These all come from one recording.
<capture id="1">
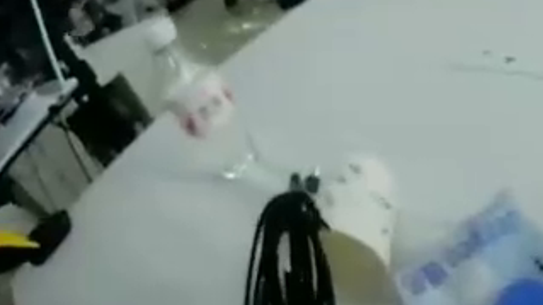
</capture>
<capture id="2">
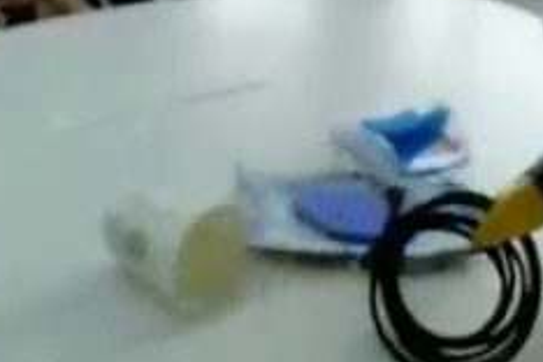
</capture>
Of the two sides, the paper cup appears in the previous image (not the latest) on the right.
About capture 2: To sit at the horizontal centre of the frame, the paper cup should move right.
